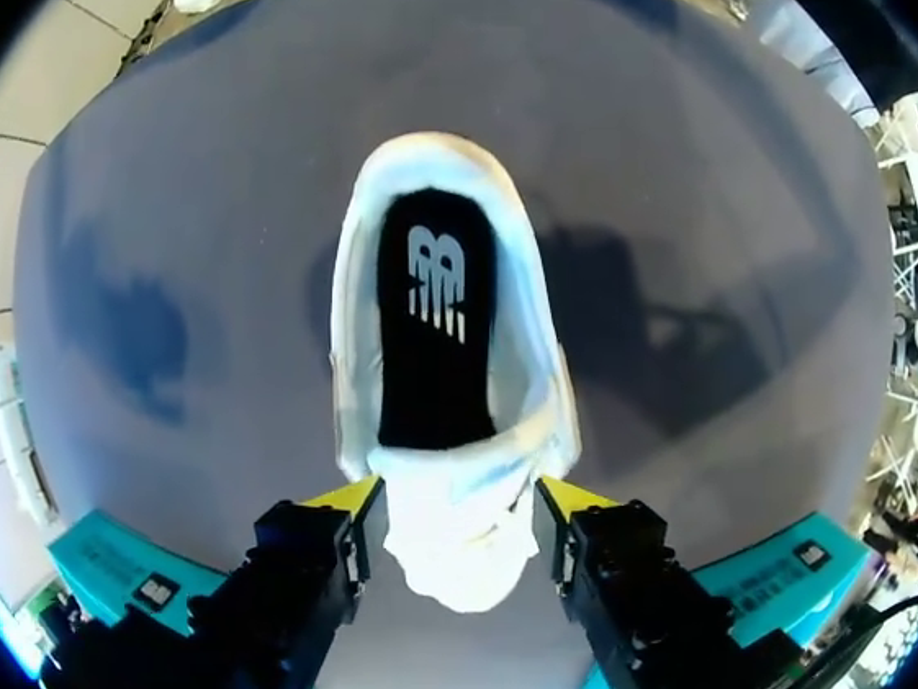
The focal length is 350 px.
If the photo is rotated 90 degrees clockwise, which ends up farther left: the shoe or the black insole?
a: the shoe b: the black insole
a: the shoe
Zoomed in at the top of this image and scrolling down, which of the shoe or the black insole comes into view first?
a: the black insole b: the shoe
a: the black insole
